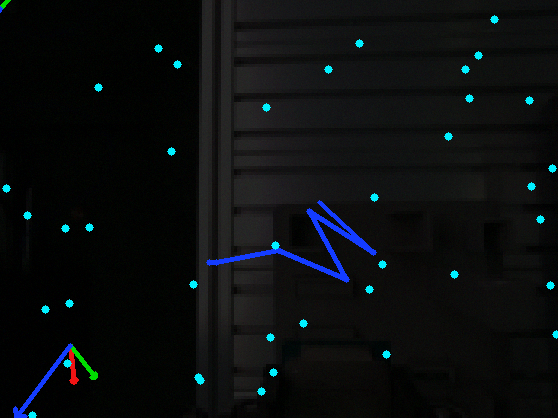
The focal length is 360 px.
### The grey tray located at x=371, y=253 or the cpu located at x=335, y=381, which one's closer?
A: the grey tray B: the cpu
B

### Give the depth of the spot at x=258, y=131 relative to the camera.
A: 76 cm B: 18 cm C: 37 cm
C

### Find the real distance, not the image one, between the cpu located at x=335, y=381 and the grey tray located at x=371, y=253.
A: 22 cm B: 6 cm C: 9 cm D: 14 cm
A

